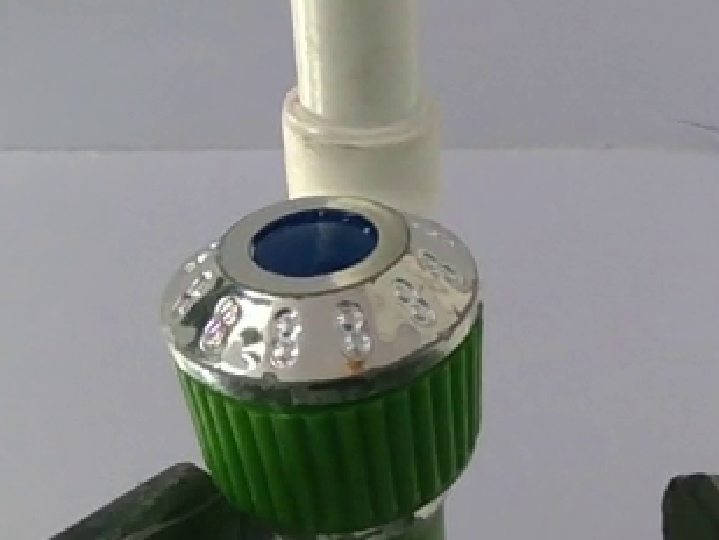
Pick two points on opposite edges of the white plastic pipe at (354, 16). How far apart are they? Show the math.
Physical size ≈ 2.4 cm
Edge pixels: (293, 18), (414, 16)
Apparent size = √((414 - 293)² + (18 - 16)²) = 121 px
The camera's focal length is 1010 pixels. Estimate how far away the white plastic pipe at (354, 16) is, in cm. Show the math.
Depth = focal length · physical size / apparent size = 1010 · 2.4 / 121 = 20.0 cm
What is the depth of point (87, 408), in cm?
75.1
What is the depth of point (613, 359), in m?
0.78
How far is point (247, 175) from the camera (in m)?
0.85
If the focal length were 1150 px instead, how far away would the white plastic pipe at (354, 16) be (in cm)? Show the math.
Depth = focal length · physical size / apparent size = 1150 · 2.4 / 121 = 22.8 cm
